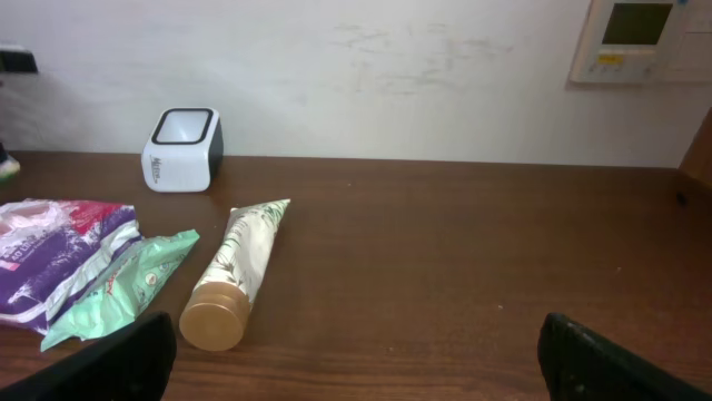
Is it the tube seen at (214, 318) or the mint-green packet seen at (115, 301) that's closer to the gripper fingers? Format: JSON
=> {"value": "tube"}
